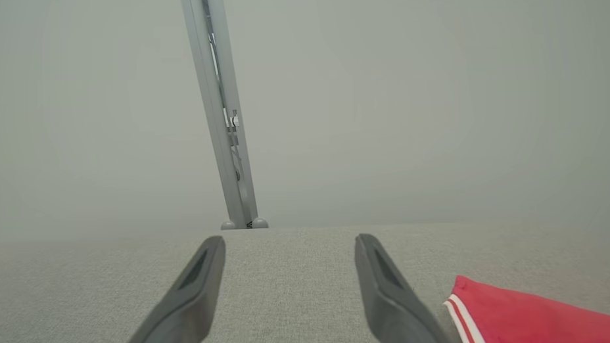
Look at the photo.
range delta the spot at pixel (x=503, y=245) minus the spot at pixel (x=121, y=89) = -0.317 metres
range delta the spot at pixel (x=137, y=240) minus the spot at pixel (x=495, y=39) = -0.143 metres
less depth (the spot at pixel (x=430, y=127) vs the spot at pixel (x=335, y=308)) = The spot at pixel (x=335, y=308)
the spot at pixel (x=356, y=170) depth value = 0.735 metres
